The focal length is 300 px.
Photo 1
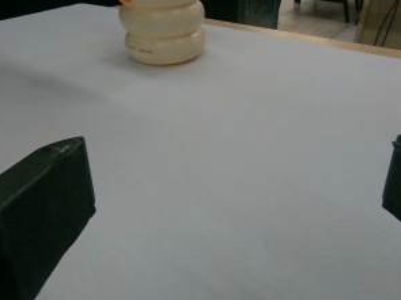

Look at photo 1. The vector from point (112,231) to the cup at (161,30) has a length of 24 cm.
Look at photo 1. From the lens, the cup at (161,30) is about 34 cm away.
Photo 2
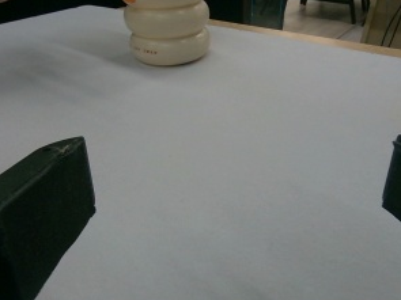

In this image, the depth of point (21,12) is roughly 80 cm.
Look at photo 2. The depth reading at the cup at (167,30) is 34 cm.
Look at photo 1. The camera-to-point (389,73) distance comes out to 32 cm.
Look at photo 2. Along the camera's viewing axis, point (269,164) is 21 cm out.
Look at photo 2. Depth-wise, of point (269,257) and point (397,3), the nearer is point (269,257).
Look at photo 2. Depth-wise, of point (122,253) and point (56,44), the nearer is point (122,253).
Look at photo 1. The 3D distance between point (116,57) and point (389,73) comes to 34 cm.
